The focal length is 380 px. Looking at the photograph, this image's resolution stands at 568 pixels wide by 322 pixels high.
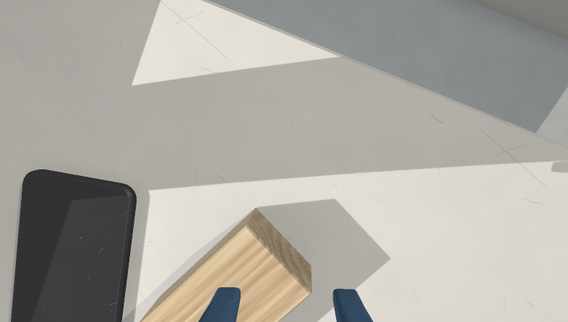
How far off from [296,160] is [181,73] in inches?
3.43

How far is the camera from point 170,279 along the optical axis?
0.245m

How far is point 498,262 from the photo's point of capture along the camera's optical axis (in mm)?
232

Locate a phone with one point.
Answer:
(71, 255)

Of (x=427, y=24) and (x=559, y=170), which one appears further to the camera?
(x=427, y=24)

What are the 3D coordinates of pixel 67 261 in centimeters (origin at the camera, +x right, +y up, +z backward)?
(-13.6, -6.3, -23.8)

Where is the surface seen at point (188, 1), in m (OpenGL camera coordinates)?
(-0.057, 0.094, -0.224)

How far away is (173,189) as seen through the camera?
0.238m

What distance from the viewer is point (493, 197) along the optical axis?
8.97 inches

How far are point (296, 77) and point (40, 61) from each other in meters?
0.158

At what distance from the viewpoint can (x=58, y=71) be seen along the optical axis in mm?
233

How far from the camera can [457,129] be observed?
0.224 meters

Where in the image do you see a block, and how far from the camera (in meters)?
[244,267], 0.199 meters

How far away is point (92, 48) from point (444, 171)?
0.226 metres

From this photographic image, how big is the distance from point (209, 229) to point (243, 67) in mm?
102

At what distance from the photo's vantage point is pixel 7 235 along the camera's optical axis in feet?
0.811

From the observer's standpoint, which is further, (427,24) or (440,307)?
(427,24)

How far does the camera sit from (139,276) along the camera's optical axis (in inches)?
9.67
